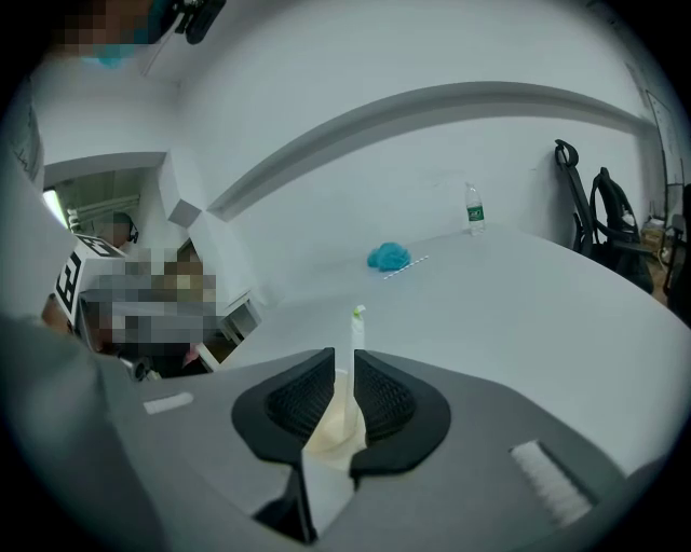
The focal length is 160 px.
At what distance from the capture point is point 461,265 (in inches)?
16.04

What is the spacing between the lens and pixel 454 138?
2.060ft

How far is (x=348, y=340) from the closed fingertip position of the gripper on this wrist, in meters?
0.226

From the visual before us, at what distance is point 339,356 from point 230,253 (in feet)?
4.472

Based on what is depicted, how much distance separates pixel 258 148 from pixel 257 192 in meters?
0.325

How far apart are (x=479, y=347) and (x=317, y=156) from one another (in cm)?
109.2

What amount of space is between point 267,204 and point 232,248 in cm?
53.1

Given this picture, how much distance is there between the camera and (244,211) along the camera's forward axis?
1.099 meters

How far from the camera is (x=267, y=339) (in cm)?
41.1

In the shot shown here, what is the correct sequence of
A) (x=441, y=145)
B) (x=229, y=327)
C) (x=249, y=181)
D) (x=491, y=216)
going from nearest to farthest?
(x=441, y=145), (x=491, y=216), (x=249, y=181), (x=229, y=327)

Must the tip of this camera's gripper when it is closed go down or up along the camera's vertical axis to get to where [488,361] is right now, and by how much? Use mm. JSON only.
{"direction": "down", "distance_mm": 65}

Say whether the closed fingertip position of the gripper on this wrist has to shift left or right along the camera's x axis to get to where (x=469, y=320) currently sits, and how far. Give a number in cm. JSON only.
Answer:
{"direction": "right", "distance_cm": 21.8}

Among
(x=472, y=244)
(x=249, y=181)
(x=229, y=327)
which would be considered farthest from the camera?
(x=229, y=327)

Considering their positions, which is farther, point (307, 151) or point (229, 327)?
point (229, 327)

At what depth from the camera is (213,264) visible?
1180 mm

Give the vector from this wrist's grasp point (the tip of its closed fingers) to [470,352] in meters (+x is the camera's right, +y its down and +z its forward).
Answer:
(0.184, 0.060, 0.080)

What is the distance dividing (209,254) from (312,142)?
1.193 meters

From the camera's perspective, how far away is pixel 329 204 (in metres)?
0.935

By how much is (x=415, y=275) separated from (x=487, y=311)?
9.66 inches

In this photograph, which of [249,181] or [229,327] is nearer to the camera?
[249,181]

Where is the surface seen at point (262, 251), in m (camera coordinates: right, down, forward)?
(-0.651, -0.165, 1.189)

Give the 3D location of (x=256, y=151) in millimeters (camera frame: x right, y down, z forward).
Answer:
(-535, -726, 768)

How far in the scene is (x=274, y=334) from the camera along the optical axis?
1.378 feet

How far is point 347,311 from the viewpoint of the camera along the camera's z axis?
41.9cm

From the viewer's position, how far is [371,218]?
90.9 centimetres

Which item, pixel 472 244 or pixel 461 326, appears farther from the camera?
pixel 472 244

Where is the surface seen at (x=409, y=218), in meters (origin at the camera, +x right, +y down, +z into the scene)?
(0.356, -0.307, 0.856)
